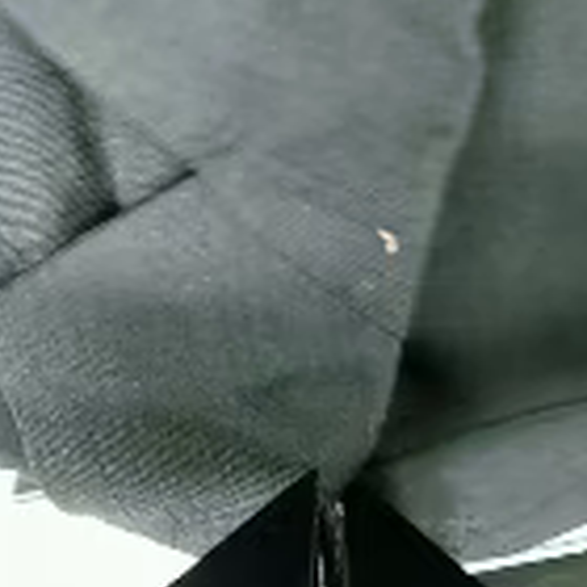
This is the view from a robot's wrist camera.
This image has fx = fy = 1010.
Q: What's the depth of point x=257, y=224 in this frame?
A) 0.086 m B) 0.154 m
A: B
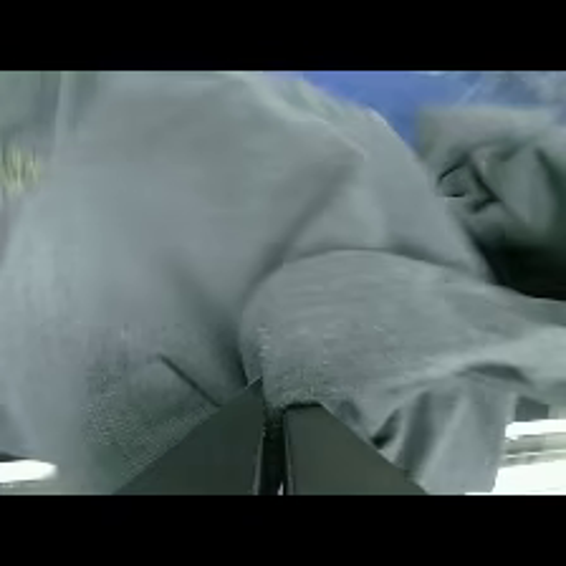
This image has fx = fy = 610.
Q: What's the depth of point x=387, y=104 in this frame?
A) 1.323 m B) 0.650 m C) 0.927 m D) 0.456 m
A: D
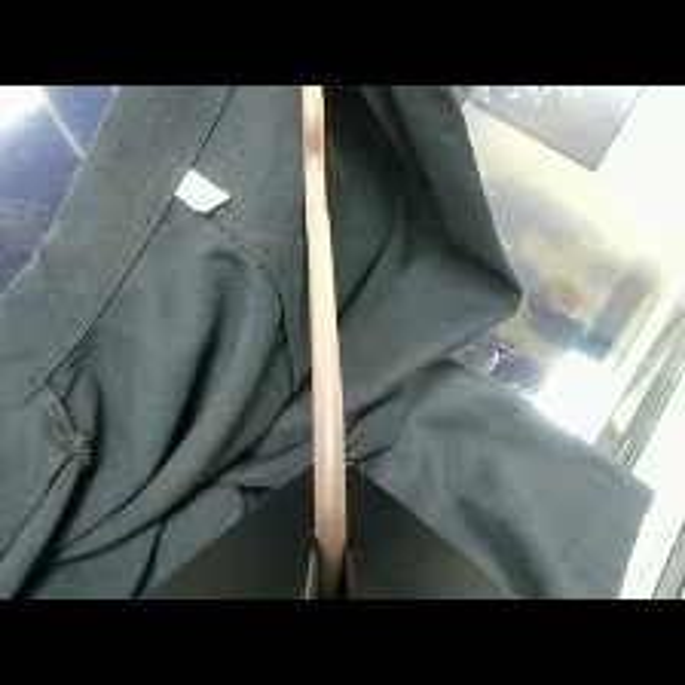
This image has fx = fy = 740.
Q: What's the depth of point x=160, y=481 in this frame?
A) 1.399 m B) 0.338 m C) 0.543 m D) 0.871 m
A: B
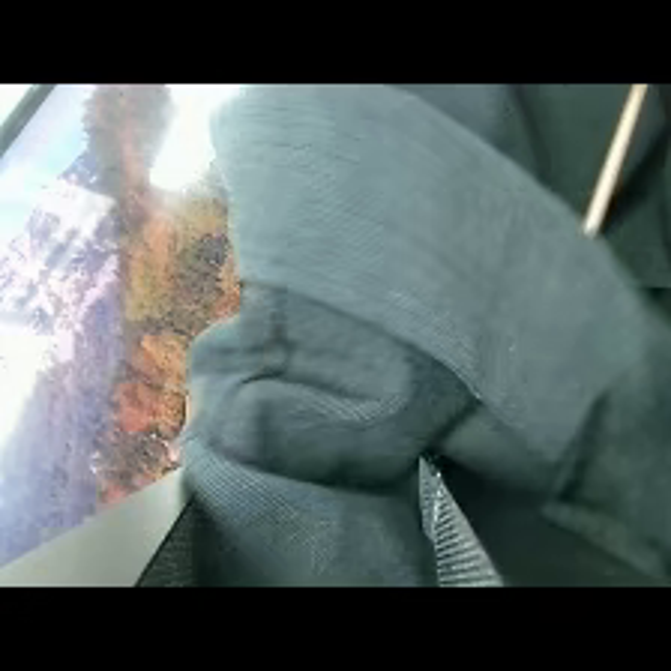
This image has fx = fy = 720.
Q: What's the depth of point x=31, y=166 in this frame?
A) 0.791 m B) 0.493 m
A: A
